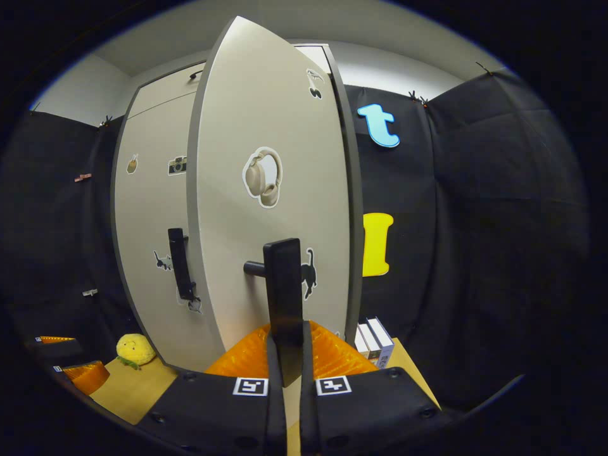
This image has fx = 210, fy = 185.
Operator: Report the point-to-point distance between the point at (257,379) and the point at (267,339). (Unit: meters) No need to be exact. Tell me briefly.
Robot: approx 0.05 m
Operator: Report the point-to-point distance between the point at (364,277) and the point at (406,266). (Unit: meters) No need to be exact. Tell me briefly.
Robot: approx 0.21 m
Operator: Report the point-to-point distance between the point at (128,270) and the point at (390,165). (Unit: meters) No need to be exact. Tell me briefly.
Robot: approx 0.97 m
Operator: Guess how far the point at (267,339) is from the lens. (Unit: meters) No need to be exact. Tell me briefly.
Robot: Around 0.11 m.
Operator: Which object lies further away from the lens, the point at (402,149) or the point at (128,270)? Tell me briefly.
Robot: That would be the point at (402,149).
Operator: What's the camera's distance to the point at (364,277) (meters)? No need to be exact. Tell me briefly.
Robot: Roughly 0.84 m.
